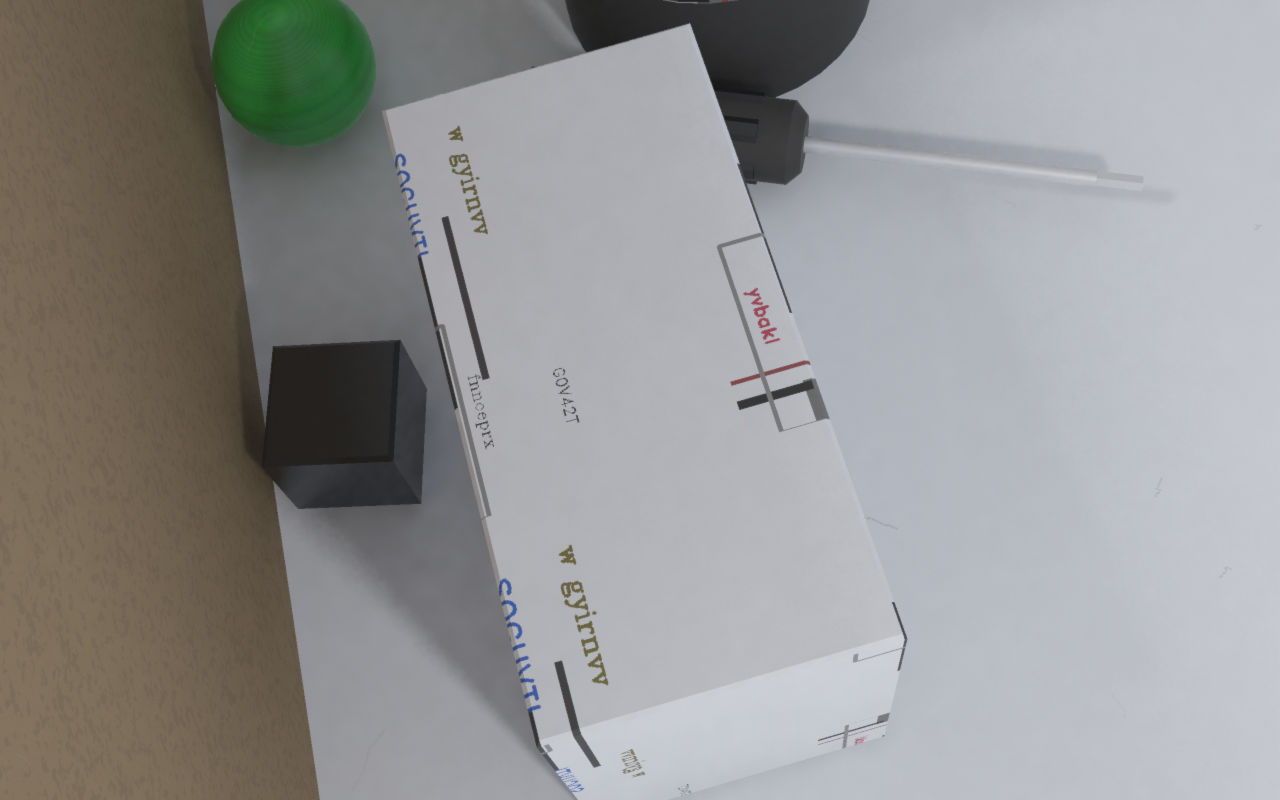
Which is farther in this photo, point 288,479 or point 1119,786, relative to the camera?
point 288,479

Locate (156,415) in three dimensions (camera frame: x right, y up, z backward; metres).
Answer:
(-0.084, -0.003, -0.272)

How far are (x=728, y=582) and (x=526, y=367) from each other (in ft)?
0.168

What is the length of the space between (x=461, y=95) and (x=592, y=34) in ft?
0.288

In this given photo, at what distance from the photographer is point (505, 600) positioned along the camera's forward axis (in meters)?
0.249

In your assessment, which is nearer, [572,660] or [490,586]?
[572,660]

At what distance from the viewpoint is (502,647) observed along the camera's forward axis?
12.78 inches

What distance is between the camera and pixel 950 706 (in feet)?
1.021

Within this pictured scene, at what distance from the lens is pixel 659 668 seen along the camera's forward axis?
0.795 feet

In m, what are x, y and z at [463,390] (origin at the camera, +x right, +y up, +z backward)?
(-0.030, 0.002, -0.265)

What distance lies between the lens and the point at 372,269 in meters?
0.364

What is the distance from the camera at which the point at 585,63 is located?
0.289m

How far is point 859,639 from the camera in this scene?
9.50 inches

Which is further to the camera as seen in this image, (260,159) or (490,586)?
(260,159)

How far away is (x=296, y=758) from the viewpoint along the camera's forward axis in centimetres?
30.6

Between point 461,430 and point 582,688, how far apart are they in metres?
0.049

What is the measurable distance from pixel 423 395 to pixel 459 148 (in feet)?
0.253
